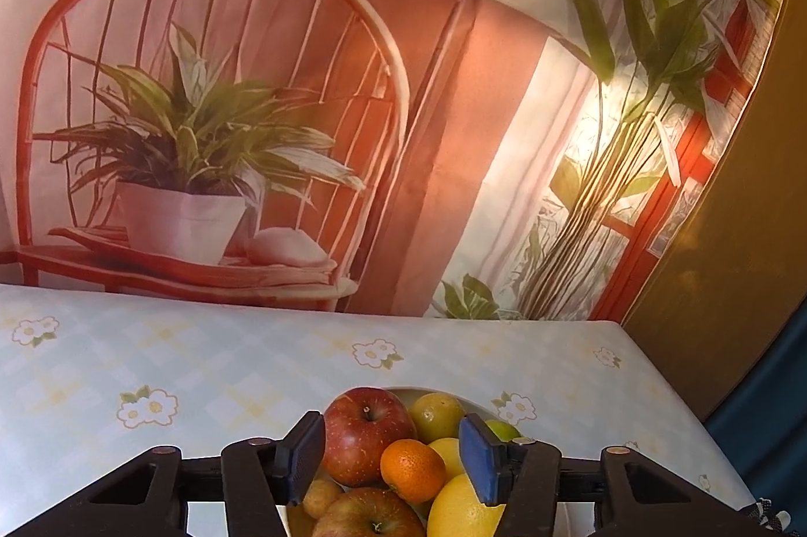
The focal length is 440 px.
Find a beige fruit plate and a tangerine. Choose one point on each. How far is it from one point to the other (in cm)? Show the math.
Beige fruit plate: pixel (299, 525), depth ~ 21.9 cm
Tangerine: pixel (413, 467), depth ~ 21.5 cm
Gap in the image plane ~ 7.4 cm
Depth gap = 21.9 - 21.5 = 0.4 cm
Total distance = sqrt(gap in the image plane**2 + depth gap**2) = sqrt(7.4**2 + 0.4**2) = 7.4 cm
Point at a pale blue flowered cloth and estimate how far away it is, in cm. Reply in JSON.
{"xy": [54, 386], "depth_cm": 24.8}
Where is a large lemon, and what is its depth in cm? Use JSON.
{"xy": [457, 516], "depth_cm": 18.8}
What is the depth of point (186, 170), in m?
0.377
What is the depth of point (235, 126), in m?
0.362
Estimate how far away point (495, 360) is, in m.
0.435
